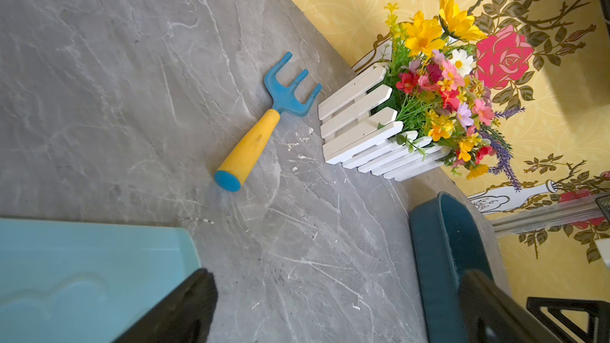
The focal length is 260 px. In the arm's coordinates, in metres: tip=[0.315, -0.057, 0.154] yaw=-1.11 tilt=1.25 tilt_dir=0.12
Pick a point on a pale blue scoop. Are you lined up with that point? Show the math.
Pale blue scoop: pixel (62, 273)
Going straight down, the gripper lands at: (182, 311)
Offset right in the picture ≈ -0.071 m
Offset up in the picture ≈ 0.013 m
Picture right, in the arm's axes = (cos(yaw), sin(yaw)) = (cos(-1.11), sin(-1.11)) = (0.445, -0.896)
Picture up, in the arm's axes = (-sin(yaw), cos(yaw)) = (0.896, 0.445)
Move = offset right × picture right + offset up × picture up = -0.071 × (0.445, -0.896) + 0.013 × (0.896, 0.445) = (-0.020, 0.069) m
Goal = tip + move = (0.315, -0.057) + (-0.020, 0.069) = (0.295, 0.012) m
Distance to move = √((-0.020)² + 0.069²) = 0.072 m
Lined up (within 0.02 m)? 0.072 ≥ 0.02, so no
